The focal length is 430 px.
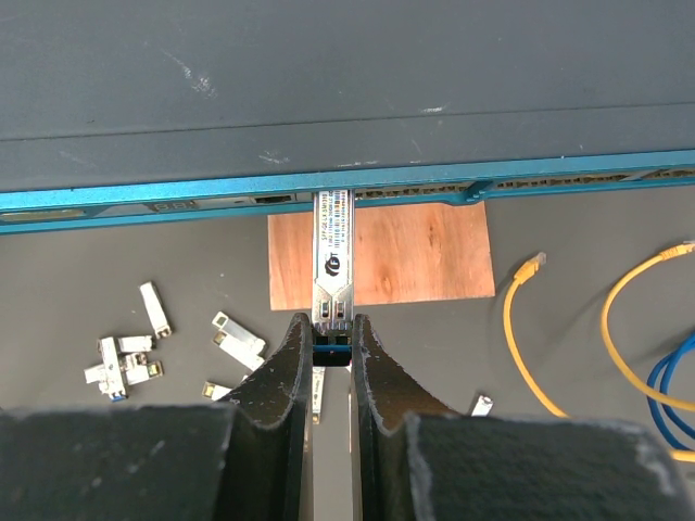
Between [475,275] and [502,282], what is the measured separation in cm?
3.3

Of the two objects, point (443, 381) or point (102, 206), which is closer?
point (102, 206)

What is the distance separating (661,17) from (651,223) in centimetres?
37.8

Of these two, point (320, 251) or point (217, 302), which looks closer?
point (320, 251)

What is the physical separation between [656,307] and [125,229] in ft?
1.807

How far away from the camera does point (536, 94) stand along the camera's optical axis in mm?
137

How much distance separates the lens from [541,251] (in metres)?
0.441

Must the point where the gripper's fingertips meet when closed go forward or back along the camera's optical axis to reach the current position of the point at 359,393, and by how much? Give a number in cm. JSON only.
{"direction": "back", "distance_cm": 6.4}

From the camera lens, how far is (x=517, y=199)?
448mm

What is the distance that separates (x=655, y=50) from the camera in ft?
0.465

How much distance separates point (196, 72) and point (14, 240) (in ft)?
1.353

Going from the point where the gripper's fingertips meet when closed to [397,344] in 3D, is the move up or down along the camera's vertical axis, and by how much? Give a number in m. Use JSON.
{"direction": "down", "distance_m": 0.059}

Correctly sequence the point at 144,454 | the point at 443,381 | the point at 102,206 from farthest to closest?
the point at 443,381 > the point at 102,206 > the point at 144,454

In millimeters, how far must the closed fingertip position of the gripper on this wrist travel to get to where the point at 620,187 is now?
133

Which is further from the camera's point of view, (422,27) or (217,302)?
(217,302)

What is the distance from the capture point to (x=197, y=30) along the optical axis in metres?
0.130

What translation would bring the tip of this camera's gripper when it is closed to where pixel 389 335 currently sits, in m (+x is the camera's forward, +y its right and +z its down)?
(0.272, 0.045, 0.051)

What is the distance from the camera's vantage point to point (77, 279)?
0.418m

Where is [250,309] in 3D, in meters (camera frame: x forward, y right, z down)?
(0.420, -0.096, 0.045)

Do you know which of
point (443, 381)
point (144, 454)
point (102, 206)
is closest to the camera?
point (144, 454)

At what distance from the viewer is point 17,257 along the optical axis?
42.0cm

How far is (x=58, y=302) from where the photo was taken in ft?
1.359

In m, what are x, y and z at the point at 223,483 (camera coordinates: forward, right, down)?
(0.031, -0.009, 0.016)

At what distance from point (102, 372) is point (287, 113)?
0.373m

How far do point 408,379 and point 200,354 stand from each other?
359mm

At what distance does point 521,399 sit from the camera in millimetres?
417

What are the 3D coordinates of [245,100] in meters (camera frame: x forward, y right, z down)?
(0.129, -0.031, -0.050)
